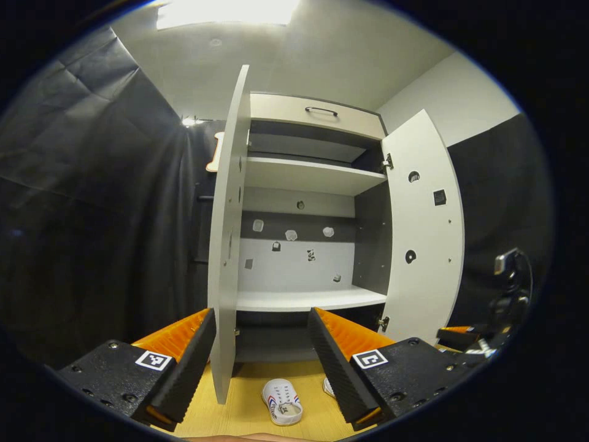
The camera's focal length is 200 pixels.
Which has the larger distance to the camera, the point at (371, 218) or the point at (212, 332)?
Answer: The point at (371, 218)
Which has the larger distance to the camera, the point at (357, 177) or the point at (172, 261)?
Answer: The point at (172, 261)
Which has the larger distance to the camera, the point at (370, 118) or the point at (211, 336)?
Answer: The point at (370, 118)
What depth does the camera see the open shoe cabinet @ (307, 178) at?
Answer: 25.3 inches
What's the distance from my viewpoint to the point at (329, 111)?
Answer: 22.8 inches
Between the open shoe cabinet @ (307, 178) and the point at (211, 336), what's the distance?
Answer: 23.5 inches
